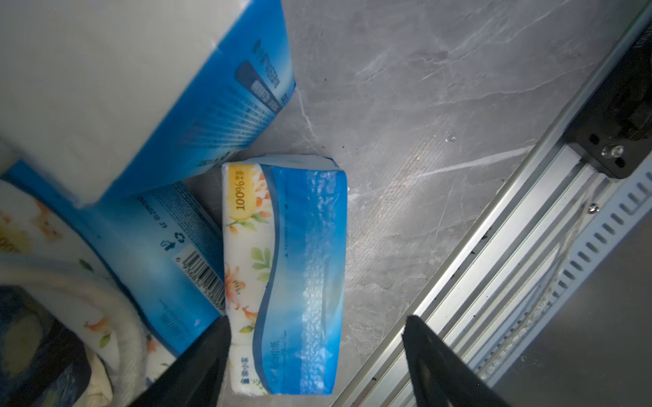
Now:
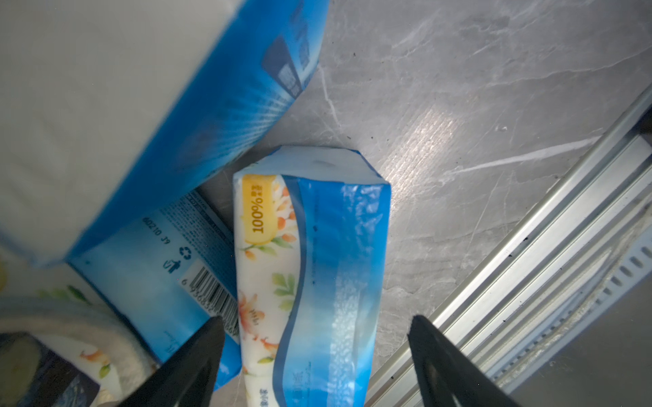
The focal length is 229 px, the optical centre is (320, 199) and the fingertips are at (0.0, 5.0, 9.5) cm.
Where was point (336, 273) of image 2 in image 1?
[304, 245]
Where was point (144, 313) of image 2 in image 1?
[142, 283]
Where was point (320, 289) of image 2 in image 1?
[291, 261]
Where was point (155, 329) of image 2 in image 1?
[151, 298]
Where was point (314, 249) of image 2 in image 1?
[286, 224]
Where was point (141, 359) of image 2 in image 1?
[137, 324]
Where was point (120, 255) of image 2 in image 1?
[125, 232]
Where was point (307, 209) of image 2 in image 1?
[279, 190]
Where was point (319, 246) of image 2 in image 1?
[290, 221]
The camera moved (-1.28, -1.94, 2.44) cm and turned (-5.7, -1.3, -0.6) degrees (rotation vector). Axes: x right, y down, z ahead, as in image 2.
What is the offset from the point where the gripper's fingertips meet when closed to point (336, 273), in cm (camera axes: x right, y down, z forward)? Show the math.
In image 1: (304, 245)
Lens distortion: small
With the camera's turn undone = (304, 245) rotated by (5.7, 1.3, 0.6) degrees = (309, 222)
Parallax in y = 222 - 273 = -51 px
Pixels from centre = 222 - 199 = 23 px
Depth = (focal length * move down - pixels from centre * move ahead) / parallax = (229 * (-1.94) - 23 * 2.44) / (-51) = (-444.26 - 56.12) / (-51) = -500.38 / (-51) = 9.8 cm
Right of the camera: about 0.7 cm
Down from the camera: about 2.9 cm
Offset = (right, down, depth) - fingertips = (0.7, 2.9, 9.8) - (0.0, 5.0, 9.5) = (0.7, -2.1, 0.3) cm
Between the fingers? maybe
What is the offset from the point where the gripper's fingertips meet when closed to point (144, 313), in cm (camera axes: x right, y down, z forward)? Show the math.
In image 1: (142, 283)
Lens distortion: small
With the camera's turn undone = (142, 283) rotated by (5.7, 1.3, 0.6) degrees = (155, 255)
Parallax in y = 255 - 313 = -58 px
Pixels from centre = 255 - 199 = 56 px
Depth = (focal length * move down - pixels from centre * move ahead) / parallax = (229 * (-1.94) - 56 * 2.44) / (-58) = (-444.26 - 136.64) / (-58) = -580.9 / (-58) = 10.0 cm
Right of the camera: about -7.7 cm
Down from the camera: about 4.7 cm
Offset = (right, down, depth) - fingertips = (-7.7, 4.7, 10.0) - (0.0, 5.0, 9.5) = (-7.7, -0.3, 0.5) cm
Between the fingers? no
